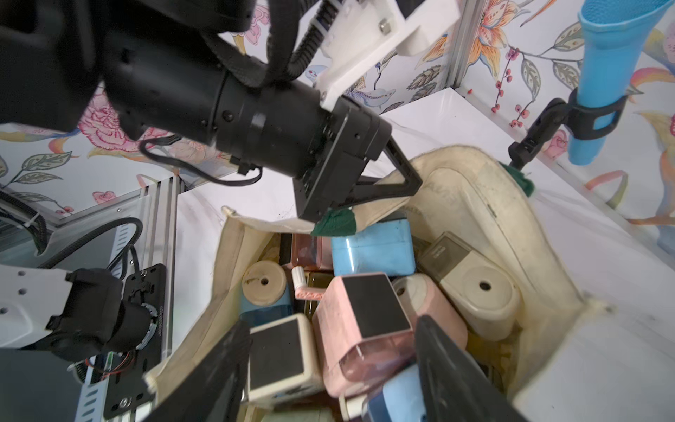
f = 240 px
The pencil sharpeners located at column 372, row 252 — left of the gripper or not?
no
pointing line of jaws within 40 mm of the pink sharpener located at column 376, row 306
no
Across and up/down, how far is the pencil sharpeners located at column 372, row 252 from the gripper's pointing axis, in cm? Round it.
To line the gripper up with the pencil sharpeners located at column 372, row 252 in its own frame, it should move 4 cm to the right and 4 cm down.
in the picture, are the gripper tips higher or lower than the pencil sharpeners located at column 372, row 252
The gripper tips are lower in the picture.
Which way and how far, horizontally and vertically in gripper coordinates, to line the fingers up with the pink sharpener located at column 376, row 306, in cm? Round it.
The in-plane displacement from the gripper axis to the pink sharpener located at column 376, row 306 amounts to 3 cm to the right and 5 cm down.
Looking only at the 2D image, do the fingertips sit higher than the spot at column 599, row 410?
Yes.
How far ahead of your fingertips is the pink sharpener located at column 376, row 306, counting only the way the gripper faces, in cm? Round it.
Along where the gripper points, the separation between its tips and the pink sharpener located at column 376, row 306 is 6 cm.
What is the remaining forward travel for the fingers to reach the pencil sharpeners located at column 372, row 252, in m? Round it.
The remaining forward travel before the fingers are even with the pencil sharpeners located at column 372, row 252 is 0.11 m.
